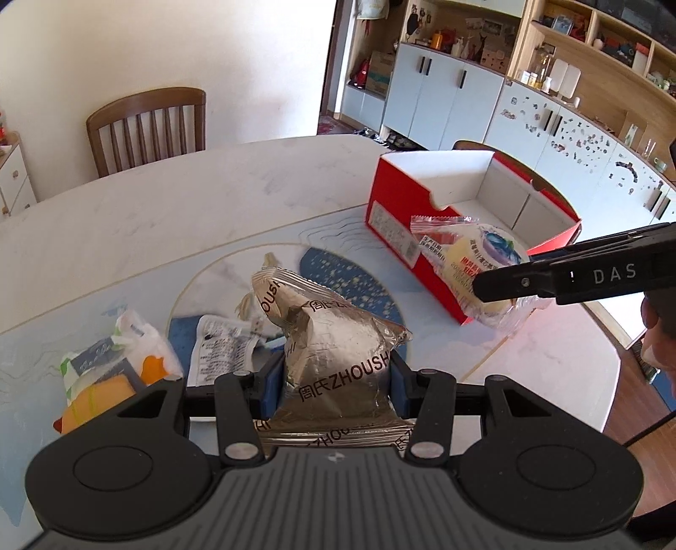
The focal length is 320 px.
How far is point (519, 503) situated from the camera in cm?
3.9

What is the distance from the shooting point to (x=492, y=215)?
543 mm

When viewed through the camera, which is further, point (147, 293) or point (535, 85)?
point (535, 85)

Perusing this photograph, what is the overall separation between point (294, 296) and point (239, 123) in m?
1.270

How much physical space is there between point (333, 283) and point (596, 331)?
43.2cm

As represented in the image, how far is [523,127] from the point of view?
5.165ft

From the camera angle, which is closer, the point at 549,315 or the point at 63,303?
the point at 63,303

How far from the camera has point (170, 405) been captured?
0.245 feet

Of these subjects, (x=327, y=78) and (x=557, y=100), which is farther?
(x=327, y=78)

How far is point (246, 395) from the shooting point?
94 mm

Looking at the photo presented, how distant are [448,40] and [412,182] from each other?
2.562 m

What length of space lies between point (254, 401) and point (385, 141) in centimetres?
290.7

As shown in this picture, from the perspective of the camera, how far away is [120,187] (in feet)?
1.463

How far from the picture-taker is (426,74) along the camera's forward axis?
6.523 ft

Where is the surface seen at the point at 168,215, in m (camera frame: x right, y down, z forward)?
(-0.241, -0.095, 0.408)

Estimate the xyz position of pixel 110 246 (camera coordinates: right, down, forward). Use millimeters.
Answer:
(-306, -49, 351)

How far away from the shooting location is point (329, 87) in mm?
2858
